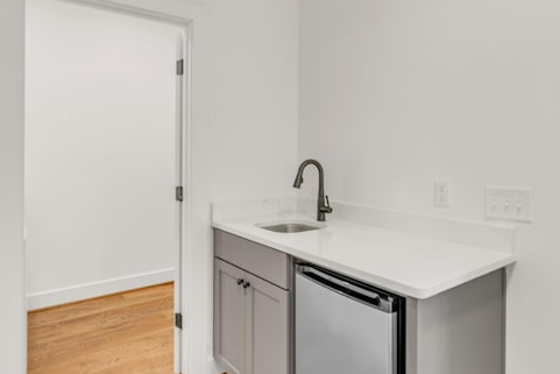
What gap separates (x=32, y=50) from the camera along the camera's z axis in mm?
3065

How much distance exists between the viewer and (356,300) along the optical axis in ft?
4.23

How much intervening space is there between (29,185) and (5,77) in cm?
180

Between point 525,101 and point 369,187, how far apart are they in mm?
844

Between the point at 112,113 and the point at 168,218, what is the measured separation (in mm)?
1100

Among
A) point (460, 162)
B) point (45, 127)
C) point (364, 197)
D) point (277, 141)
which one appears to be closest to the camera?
point (460, 162)

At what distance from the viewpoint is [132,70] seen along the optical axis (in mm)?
3534

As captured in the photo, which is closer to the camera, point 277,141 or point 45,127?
point 277,141

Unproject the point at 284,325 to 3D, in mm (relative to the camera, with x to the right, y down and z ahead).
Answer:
(22, 594, 1656)

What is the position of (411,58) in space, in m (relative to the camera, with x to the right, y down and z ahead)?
(0.63, -0.61, 1.81)

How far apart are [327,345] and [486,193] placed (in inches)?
34.4

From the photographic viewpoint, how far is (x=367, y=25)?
204 centimetres

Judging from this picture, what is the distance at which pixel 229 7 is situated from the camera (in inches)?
87.8

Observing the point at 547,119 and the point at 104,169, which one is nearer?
the point at 547,119

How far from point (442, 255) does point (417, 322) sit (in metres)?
0.40

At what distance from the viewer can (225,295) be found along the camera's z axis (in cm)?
210

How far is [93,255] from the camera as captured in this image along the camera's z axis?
341cm

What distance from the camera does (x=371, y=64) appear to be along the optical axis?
6.62ft

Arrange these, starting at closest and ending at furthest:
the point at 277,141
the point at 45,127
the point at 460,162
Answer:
1. the point at 460,162
2. the point at 277,141
3. the point at 45,127

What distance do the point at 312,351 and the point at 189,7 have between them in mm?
1808

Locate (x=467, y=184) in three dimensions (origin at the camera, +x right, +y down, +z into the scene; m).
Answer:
(0.80, -0.01, 1.60)

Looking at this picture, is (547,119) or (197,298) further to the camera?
(197,298)

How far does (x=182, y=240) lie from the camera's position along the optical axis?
2.19 meters
